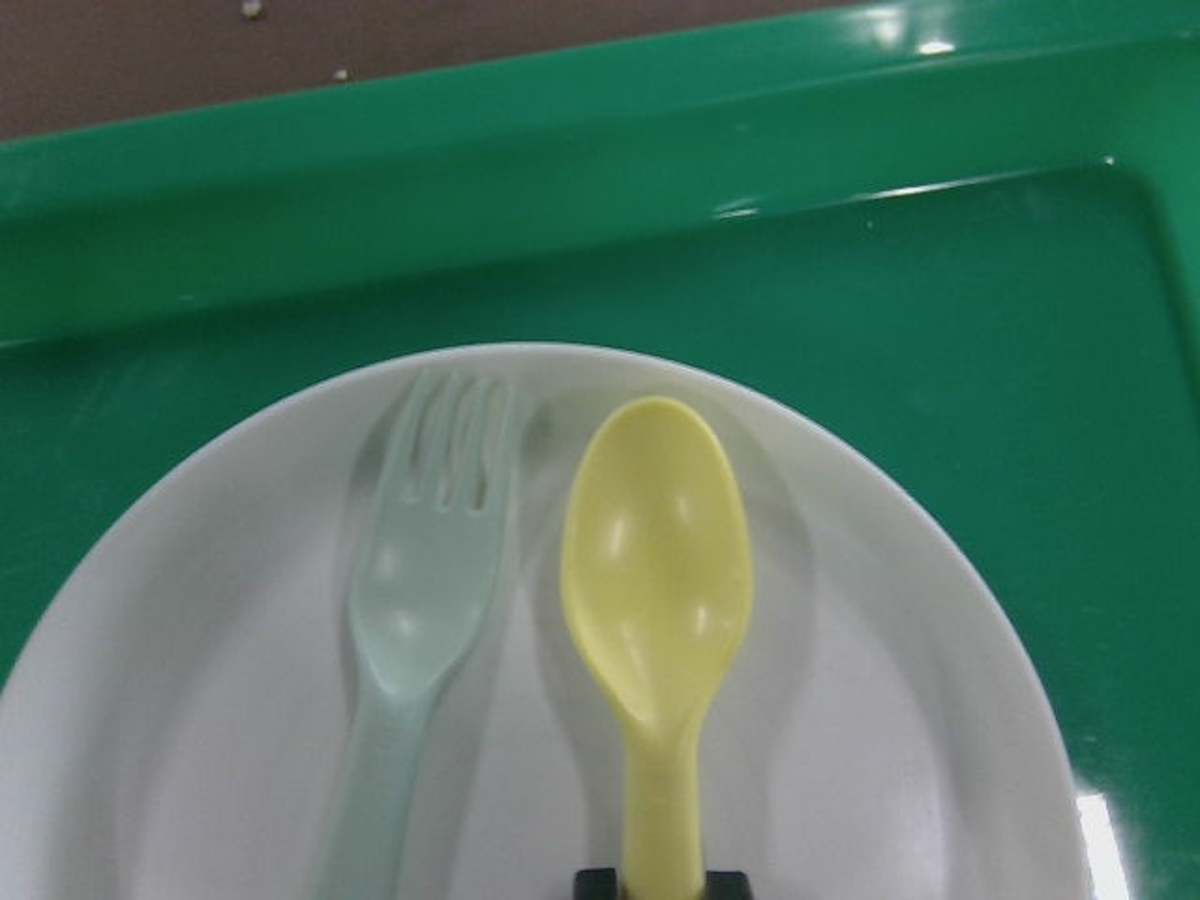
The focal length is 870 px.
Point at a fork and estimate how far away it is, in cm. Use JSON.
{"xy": [426, 563], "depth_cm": 15.8}
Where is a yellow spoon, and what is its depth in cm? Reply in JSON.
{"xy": [657, 542], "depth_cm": 15.6}
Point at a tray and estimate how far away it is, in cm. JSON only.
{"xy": [906, 216], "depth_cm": 18.1}
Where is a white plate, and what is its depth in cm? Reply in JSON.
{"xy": [882, 754], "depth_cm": 16.5}
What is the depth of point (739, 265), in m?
0.178
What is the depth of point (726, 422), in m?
0.157
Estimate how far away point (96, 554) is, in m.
0.146
